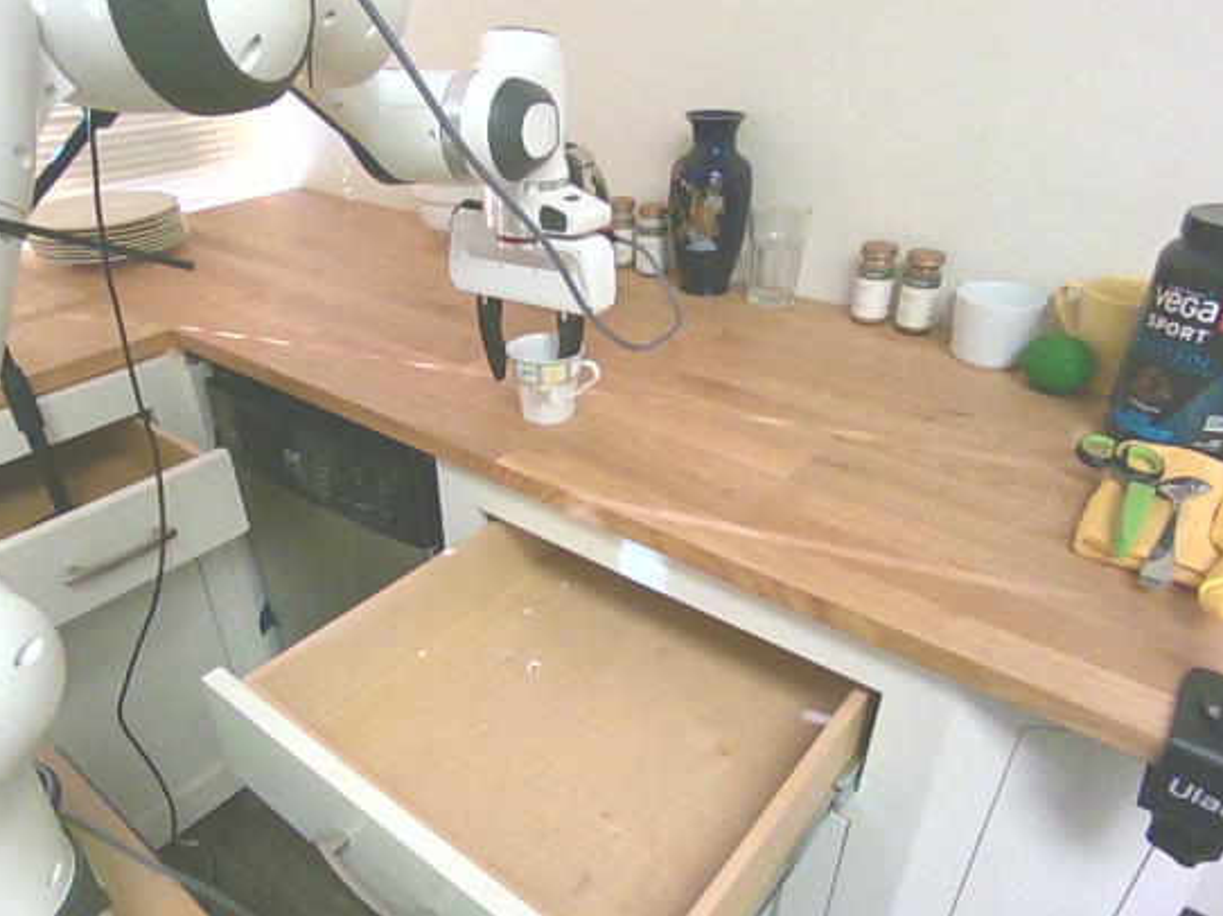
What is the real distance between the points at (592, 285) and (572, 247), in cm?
4.1
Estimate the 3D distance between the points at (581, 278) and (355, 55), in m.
0.348
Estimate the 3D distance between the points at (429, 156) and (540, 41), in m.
0.150
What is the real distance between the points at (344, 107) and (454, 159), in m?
0.099
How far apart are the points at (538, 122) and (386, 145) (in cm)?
13.4
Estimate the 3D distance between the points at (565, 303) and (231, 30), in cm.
52.8
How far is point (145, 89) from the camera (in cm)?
40.9
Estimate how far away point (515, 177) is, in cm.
77.5
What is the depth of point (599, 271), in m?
0.857
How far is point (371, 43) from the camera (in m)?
0.555
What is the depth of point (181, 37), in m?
0.375
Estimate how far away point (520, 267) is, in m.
0.907
